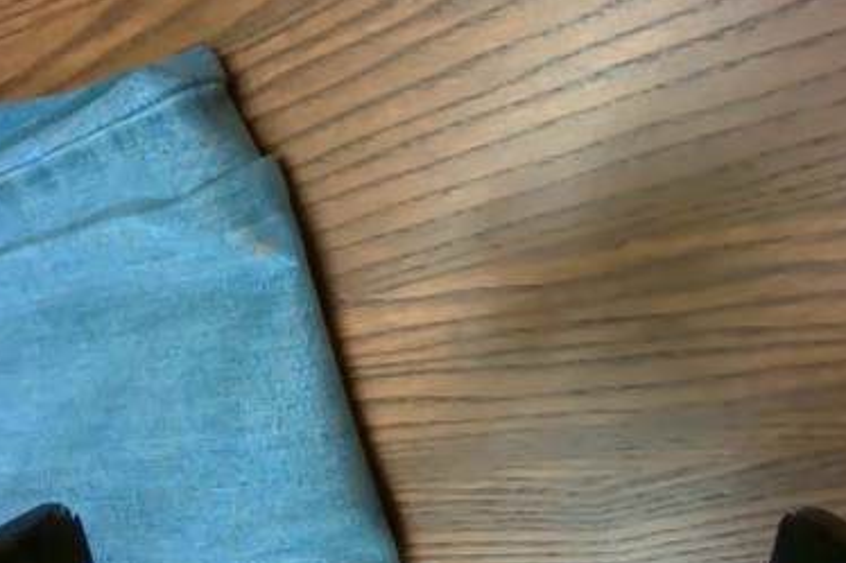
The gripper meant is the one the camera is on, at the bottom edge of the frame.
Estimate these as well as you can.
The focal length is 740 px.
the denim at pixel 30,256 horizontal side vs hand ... left
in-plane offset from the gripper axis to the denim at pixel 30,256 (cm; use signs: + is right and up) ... [-15, -3]
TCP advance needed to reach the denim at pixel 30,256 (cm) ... 17
